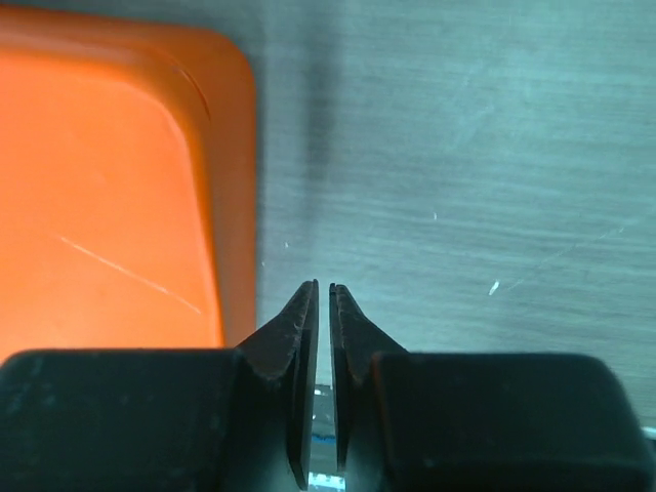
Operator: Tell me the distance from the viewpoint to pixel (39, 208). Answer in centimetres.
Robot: 13.0 centimetres.
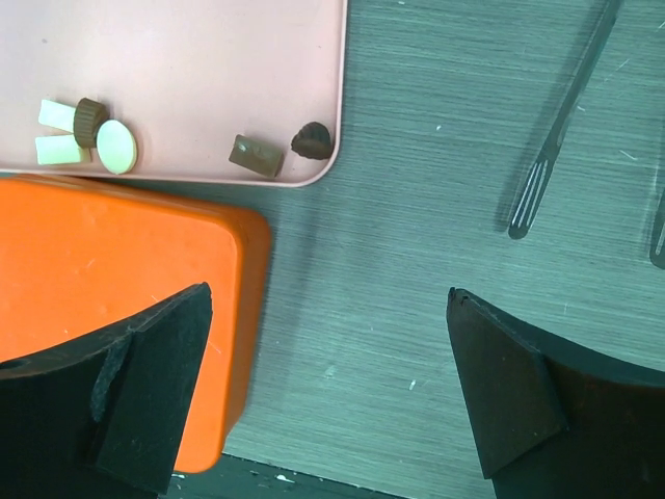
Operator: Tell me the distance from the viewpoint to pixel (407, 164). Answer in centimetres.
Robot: 29.5 centimetres.
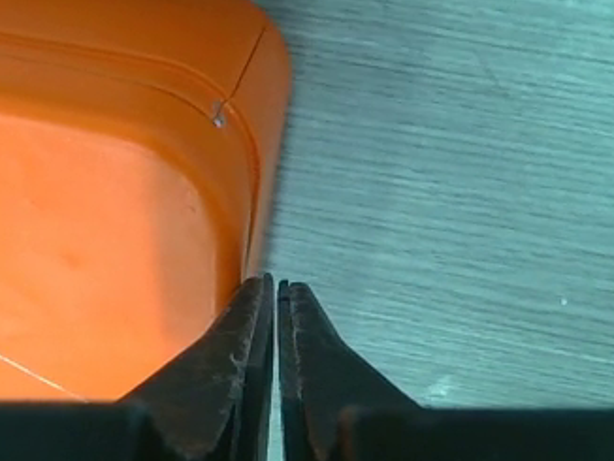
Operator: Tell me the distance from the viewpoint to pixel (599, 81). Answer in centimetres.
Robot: 17.9 centimetres.
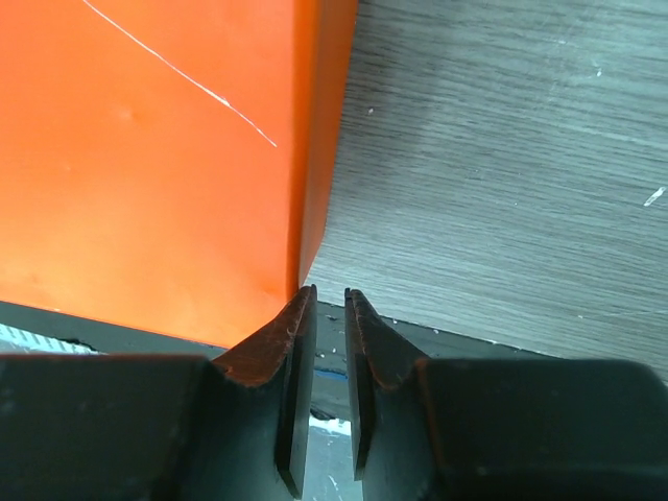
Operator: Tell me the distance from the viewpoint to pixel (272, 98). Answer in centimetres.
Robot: 10.1 centimetres.
